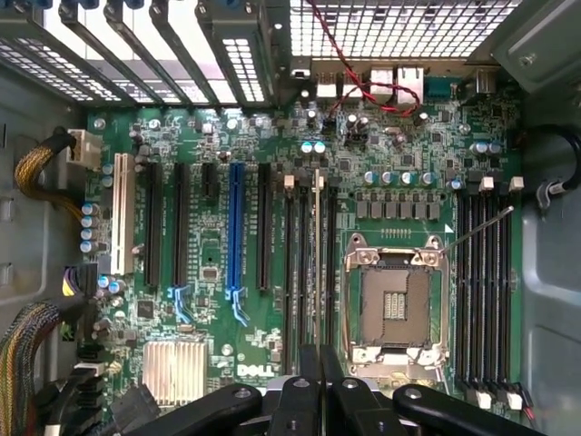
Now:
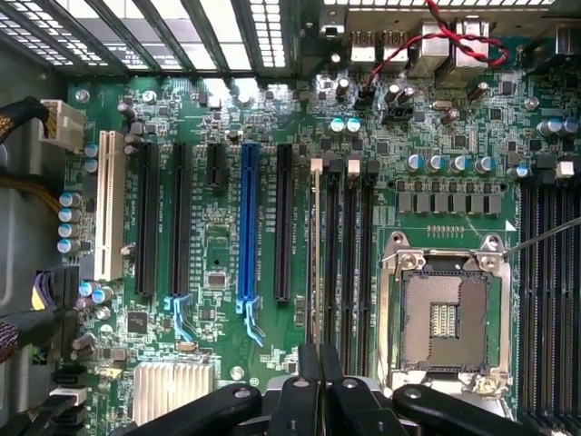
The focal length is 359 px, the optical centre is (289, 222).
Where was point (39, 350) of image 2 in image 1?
[70, 328]
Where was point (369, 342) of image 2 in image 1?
[333, 324]
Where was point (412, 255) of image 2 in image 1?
[368, 253]
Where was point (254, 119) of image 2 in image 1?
[240, 142]
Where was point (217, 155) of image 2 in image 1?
[209, 172]
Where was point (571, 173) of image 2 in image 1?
[491, 186]
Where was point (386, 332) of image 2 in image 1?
[348, 316]
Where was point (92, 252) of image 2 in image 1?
[108, 252]
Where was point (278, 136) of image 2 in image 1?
[259, 156]
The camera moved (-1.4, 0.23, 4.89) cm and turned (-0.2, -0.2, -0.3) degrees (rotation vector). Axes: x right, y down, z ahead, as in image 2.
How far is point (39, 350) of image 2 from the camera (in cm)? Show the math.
Same point in image 1: (70, 328)
Lens distortion: small
Without the rotation = (70, 328) rotated by (0.2, 0.2, 0.3) degrees = (71, 325)
Disparity in x = 71 - 39 = 32 px
Pixels from centre = 71 - 289 = -218 px
Depth = (focal length * move right - pixels from centre * move ahead) / disparity = (359 * (-1.4) - (-218) * 4.89) / 32 = (-502.6 - (-1066.02)) / 32 = 563.42 / 32 = 17.6 cm
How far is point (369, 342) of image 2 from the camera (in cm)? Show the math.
Same point in image 1: (333, 324)
Lens distortion: small
Without the rotation = (333, 324) rotated by (0.2, 0.2, 0.3) degrees = (334, 323)
Disparity in x = 334 - 369 = -35 px
Pixels from centre = 334 - 289 = 45 px
Depth = (focal length * move right - pixels from centre * move ahead) / disparity = (359 * (-1.4) - 45 * 4.89) / (-35) = (-502.6 - 220.05) / (-35) = -722.65 / (-35) = 20.6 cm
